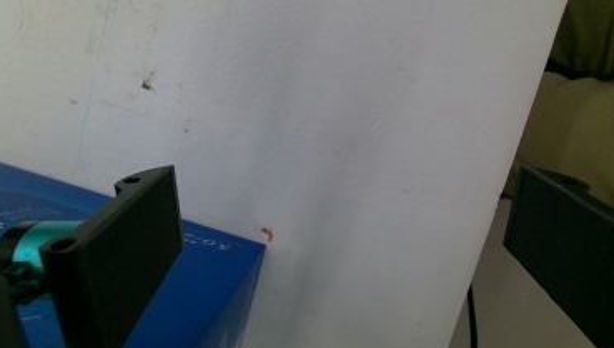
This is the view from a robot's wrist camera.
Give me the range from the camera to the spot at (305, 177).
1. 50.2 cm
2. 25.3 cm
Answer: 2. 25.3 cm
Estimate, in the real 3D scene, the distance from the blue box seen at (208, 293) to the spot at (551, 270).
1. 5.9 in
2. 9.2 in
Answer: 1. 5.9 in
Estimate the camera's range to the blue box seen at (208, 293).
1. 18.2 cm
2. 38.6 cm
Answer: 1. 18.2 cm
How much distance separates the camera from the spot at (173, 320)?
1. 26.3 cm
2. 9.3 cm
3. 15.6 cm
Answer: 3. 15.6 cm
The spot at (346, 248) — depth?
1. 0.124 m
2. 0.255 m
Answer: 2. 0.255 m
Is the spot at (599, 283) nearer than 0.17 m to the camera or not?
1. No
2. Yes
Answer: 2. Yes
